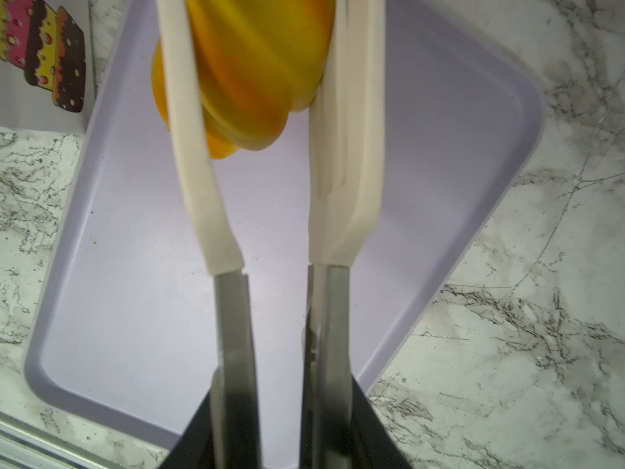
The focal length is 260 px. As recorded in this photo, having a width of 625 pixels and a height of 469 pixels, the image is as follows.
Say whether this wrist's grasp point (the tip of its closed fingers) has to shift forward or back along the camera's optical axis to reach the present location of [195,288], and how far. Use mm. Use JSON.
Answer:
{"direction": "forward", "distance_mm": 107}

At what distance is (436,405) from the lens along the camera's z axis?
26.6 centimetres

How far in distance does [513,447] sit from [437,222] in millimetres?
247

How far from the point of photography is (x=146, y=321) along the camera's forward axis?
8.13 inches

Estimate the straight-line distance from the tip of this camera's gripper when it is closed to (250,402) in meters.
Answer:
0.039

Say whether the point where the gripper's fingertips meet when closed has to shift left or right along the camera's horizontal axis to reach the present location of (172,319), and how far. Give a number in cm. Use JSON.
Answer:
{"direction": "left", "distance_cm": 10.5}

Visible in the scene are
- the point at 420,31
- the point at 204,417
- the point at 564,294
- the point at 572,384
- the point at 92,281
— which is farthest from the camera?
the point at 572,384

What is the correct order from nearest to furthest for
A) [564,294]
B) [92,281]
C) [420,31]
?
[420,31]
[92,281]
[564,294]

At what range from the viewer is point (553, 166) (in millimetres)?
210

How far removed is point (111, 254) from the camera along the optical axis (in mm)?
188

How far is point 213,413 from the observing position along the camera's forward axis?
0.065 m

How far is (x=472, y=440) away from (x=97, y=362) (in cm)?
35.9

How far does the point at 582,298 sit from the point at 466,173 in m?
0.155

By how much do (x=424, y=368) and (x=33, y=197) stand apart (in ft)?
1.129

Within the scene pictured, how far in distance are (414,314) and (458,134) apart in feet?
0.433

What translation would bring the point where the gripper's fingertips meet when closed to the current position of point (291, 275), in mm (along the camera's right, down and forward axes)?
(-7, -18, 112)

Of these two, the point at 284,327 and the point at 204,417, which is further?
the point at 284,327

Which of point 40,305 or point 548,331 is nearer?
point 40,305

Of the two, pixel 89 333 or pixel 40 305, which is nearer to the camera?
pixel 40 305

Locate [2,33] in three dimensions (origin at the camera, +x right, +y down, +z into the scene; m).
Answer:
(-0.138, -0.084, 0.101)

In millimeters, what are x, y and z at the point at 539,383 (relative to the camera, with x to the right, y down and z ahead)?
(208, 129, 270)

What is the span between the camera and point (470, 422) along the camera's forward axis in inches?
10.86

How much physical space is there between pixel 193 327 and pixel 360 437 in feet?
0.612

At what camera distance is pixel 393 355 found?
231mm

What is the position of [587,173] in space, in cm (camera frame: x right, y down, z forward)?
(20.2, -4.3, 21.5)

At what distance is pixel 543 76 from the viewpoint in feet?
0.628

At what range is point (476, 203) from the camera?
0.681 feet
